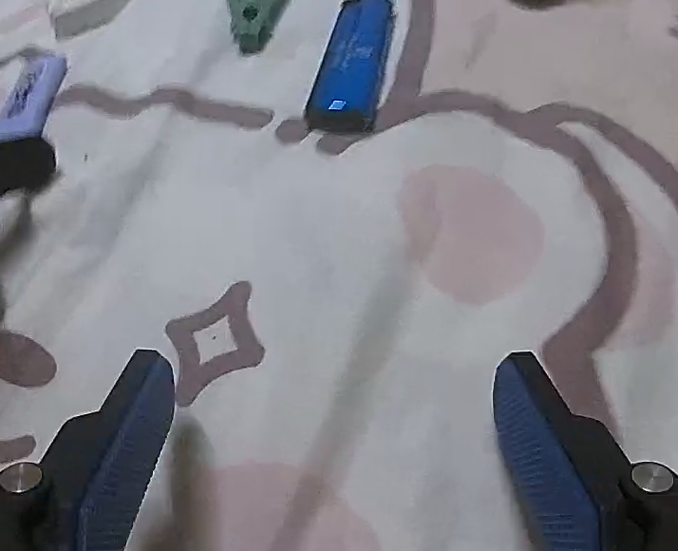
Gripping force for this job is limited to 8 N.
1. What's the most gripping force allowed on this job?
The gripping force is limited to 8 N.
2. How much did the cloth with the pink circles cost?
I can't tell the cloth's price from a photo.
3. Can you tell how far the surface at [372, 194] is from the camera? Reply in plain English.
The depth is 0.172 metres.
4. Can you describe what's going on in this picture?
A gripper with two dark, blue-padded fingers hovers over a pale cloth printed with brownish-mauve lines and pink circles. A few small objects lie near the top of the view, including a shiny blue one, part of a green one and a lavender and black one at the left edge. Nothing is held between the fingers.
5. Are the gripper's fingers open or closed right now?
They are open.
